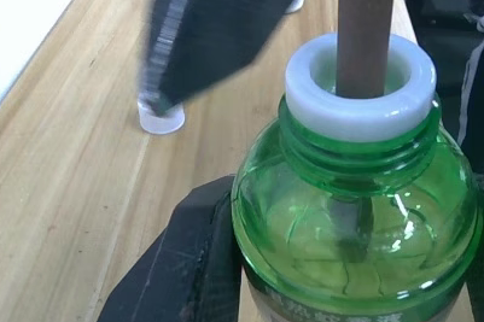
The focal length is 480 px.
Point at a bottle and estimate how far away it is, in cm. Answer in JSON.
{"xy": [356, 216], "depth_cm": 6.9}
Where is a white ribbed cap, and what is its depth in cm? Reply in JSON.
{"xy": [384, 117], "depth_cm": 6.0}
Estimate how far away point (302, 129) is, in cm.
6.6
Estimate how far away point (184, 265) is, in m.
0.07
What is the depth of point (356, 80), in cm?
6.6
